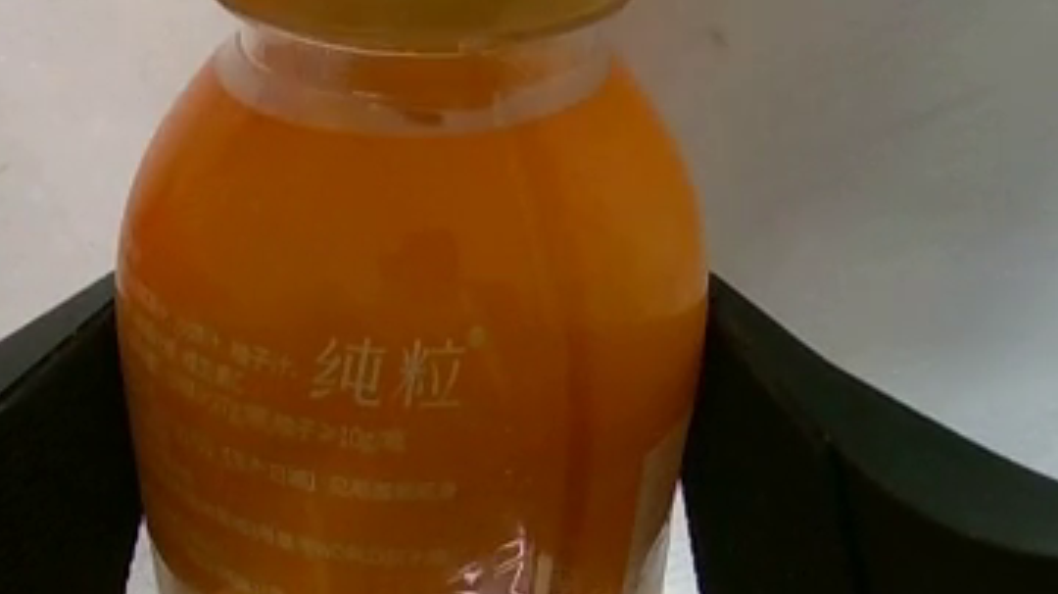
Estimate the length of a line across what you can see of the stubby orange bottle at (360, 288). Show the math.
Real size ≈ 6.0 cm
Edges: (119, 288), (703, 288)
Size in pixels = 703 - 119 = 584 px
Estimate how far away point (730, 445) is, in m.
0.118
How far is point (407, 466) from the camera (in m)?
0.105
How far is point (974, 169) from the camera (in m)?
0.167
